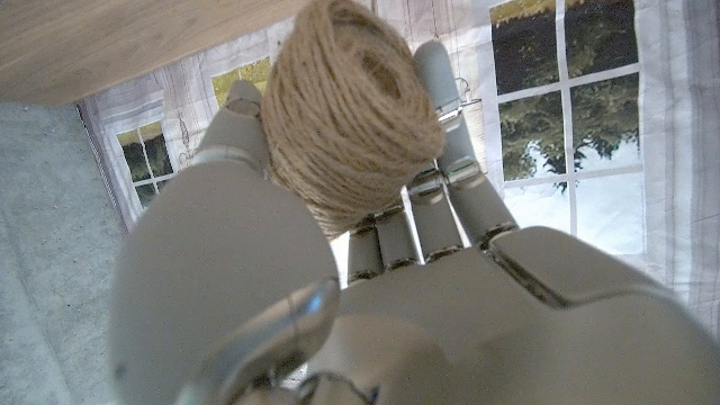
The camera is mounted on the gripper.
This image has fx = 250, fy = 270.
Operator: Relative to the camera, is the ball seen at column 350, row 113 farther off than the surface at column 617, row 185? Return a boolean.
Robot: False
